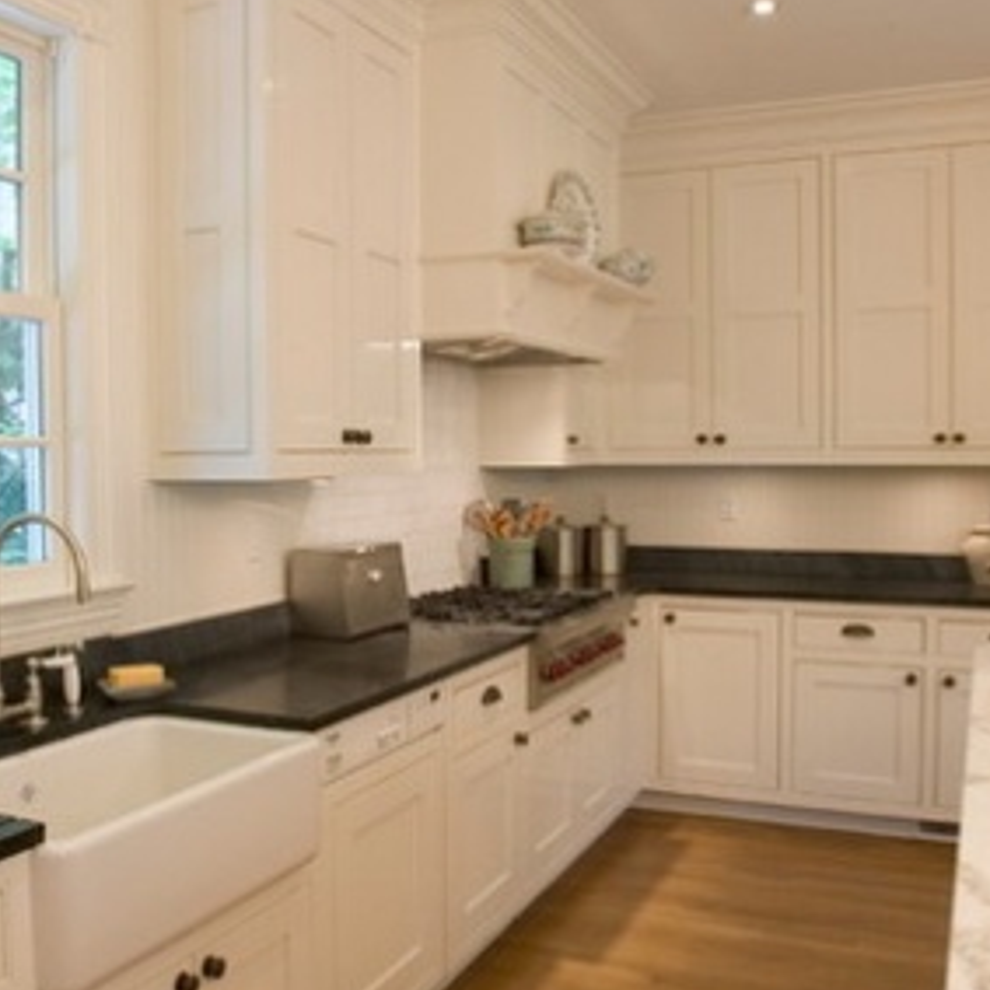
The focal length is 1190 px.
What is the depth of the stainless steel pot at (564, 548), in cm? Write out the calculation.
Opposite edges: (561, 518), (561, 588)
True size ≈ 28.1 cm
Apparent size = 588 - 518 = 70 px
Distance = focal length * true size / apparent size = 1190 * 28.1 / 70 = 477.7 cm
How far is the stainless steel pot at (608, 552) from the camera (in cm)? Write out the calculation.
Opposite edges: (608, 517), (608, 588)
True size ≈ 28.8 cm
Apparent size = 588 - 517 = 71 px
Distance = focal length * true size / apparent size = 1190 * 28.8 / 71 = 482.7 cm
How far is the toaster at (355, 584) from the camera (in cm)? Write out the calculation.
Opposite edges: (285, 590), (408, 590)
True size ≈ 34.0 cm
Apparent size = 408 - 285 = 123 px
Distance = focal length * true size / apparent size = 1190 * 34.0 / 123 = 328.9 cm
